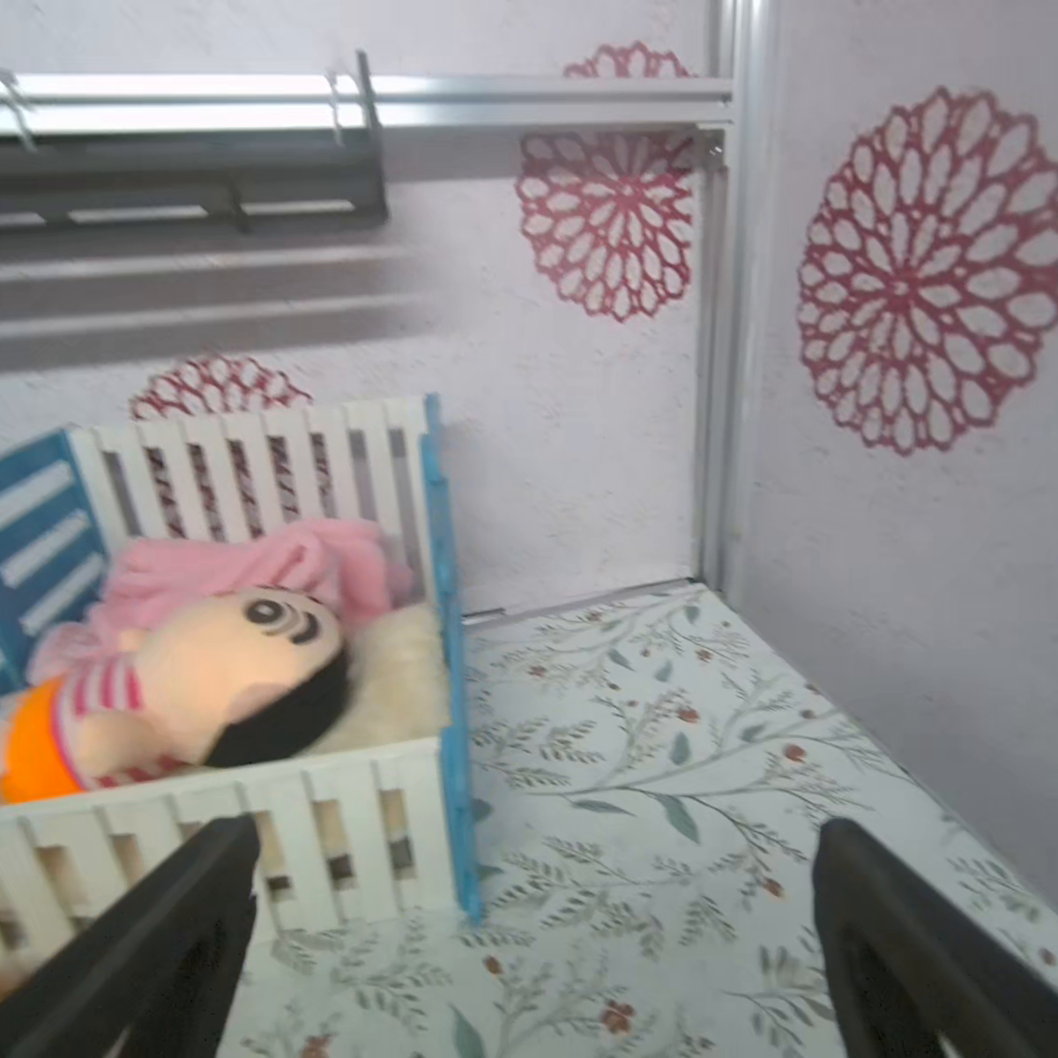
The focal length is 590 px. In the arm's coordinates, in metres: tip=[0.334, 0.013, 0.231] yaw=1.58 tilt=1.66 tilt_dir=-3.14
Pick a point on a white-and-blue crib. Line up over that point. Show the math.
White-and-blue crib: pixel (332, 824)
Going straight down, the gripper lands: below the image
Error right in the image ≈ -0.113 m
Error up in the image ≈ 0.153 m
Image right, in the arm's axes = (cos(yaw), sin(yaw)) = (cos(1.58), sin(1.58)) = (-0.009, 1.000)
Image up, in the arm's axes = (-sin(yaw), cos(yaw)) = (-1.000, -0.009)
Move = error right × image right + error up × image up = -0.113 × (-0.009, 1.000) + 0.153 × (-1.000, -0.009) = (-0.152, -0.114) m
Target = tip + move = (0.334, 0.013) + (-0.152, -0.114) = (0.182, -0.101) m
Distance to move = √((-0.152)² + (-0.114)²) = 0.190 m
Lined up before the move (within 0.02 m)? 0.190 ≥ 0.02, so no
